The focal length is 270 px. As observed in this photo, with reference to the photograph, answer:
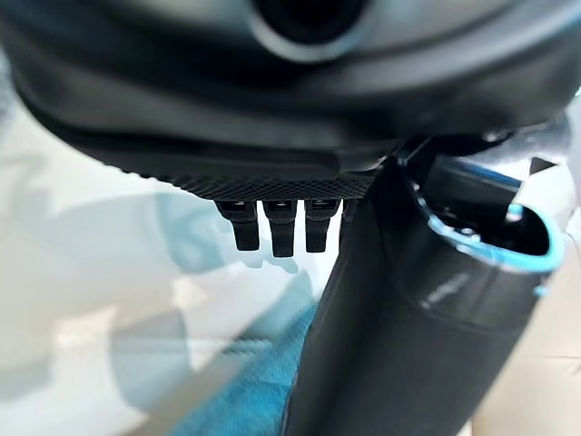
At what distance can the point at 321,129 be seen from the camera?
2.23 inches

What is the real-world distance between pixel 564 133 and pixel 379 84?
4.7 cm

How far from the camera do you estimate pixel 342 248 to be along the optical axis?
0.09 metres

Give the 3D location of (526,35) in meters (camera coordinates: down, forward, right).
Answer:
(-0.031, 0.043, 0.036)

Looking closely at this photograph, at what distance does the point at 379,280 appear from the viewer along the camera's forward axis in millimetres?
68

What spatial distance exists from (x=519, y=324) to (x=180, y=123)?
8.8cm

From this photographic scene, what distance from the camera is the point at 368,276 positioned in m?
0.07

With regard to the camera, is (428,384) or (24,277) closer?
(428,384)

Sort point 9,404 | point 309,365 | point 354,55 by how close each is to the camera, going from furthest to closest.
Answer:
point 9,404 > point 309,365 > point 354,55

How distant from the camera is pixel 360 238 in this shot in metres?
0.07

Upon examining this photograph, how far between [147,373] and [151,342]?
0.02m

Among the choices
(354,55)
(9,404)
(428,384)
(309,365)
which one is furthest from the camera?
(9,404)

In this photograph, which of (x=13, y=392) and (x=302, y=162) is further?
(x=13, y=392)

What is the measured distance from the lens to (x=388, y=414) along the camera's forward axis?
7.7 cm

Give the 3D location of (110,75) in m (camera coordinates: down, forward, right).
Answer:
(-0.028, 0.050, -0.035)

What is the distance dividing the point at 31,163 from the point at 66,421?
150 millimetres

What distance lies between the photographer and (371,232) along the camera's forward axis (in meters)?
0.07

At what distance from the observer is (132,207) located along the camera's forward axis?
183mm

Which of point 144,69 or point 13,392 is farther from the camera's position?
point 13,392

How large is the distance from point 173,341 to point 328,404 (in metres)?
0.14

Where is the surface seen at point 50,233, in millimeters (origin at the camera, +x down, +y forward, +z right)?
(3, 161, -149)

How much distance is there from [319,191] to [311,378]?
6.1 centimetres

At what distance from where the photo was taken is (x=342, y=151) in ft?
0.20
